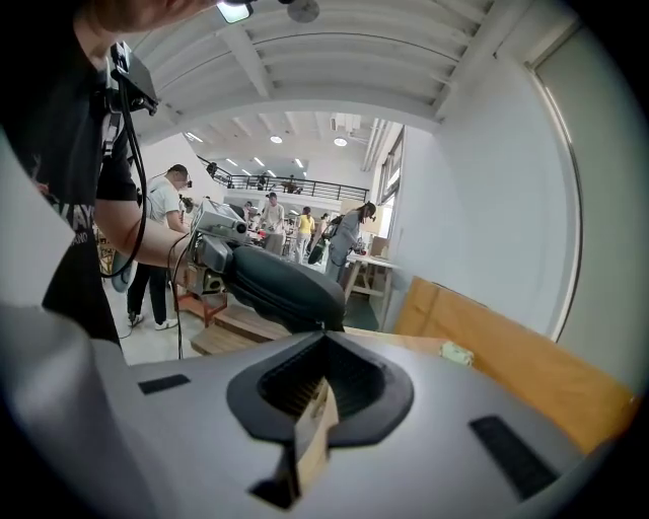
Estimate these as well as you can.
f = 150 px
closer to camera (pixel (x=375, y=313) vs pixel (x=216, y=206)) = Pixel (x=216, y=206).
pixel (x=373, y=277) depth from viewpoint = 228.4 centimeters.
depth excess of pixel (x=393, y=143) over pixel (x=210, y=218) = 377.4 centimeters.
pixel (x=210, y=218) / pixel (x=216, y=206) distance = 4.8 centimeters.
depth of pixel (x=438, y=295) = 93.1 centimeters.
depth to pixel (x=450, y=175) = 104.6 centimeters.
